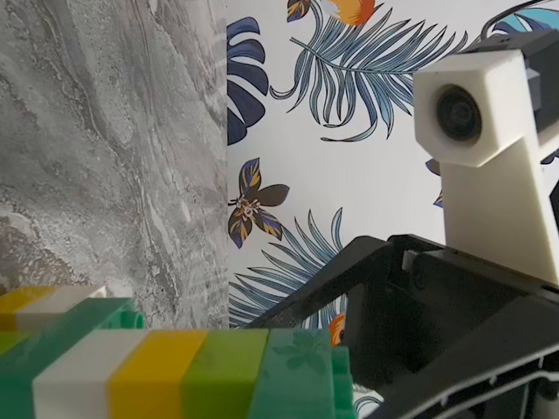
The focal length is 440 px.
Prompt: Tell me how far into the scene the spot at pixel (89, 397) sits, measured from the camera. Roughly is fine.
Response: That's 4 in.

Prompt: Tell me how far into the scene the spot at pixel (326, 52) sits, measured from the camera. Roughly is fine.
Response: That's 28 in.

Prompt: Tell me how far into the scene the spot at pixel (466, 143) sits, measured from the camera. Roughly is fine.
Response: That's 6 in.

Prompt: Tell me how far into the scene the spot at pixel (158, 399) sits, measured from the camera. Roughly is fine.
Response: That's 4 in.

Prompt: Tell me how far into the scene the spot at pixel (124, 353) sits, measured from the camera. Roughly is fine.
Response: That's 5 in.

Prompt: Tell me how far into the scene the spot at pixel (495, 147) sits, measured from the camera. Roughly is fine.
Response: That's 6 in.

